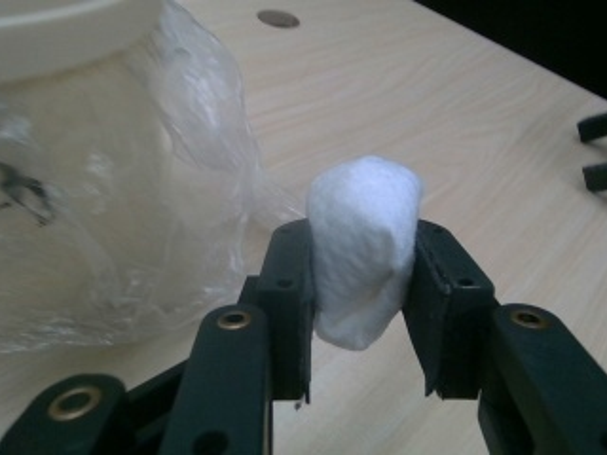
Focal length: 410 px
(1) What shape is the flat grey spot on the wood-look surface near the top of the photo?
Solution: It is round, appearing as an oval from this angle.
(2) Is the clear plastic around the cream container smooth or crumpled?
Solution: Crumpled
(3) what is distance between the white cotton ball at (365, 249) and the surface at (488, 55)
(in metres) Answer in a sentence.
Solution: The estimated distance from the surface at (488, 55) to the white cotton ball at (365, 249) is 0.518m.
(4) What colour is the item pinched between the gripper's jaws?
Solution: White
